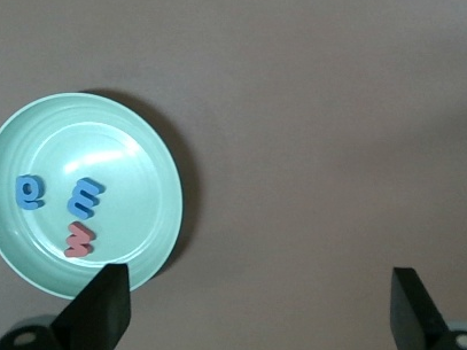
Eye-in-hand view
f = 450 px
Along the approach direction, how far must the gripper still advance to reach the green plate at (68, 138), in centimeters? 26.9
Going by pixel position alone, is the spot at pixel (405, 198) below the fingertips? no
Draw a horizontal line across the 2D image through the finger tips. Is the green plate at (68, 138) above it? yes
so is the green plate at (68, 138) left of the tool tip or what yes
